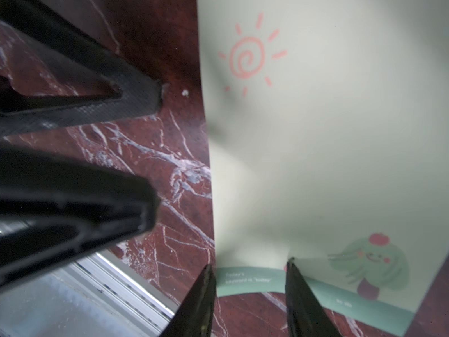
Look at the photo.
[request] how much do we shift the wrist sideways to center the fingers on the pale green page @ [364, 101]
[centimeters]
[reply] 3.6 right
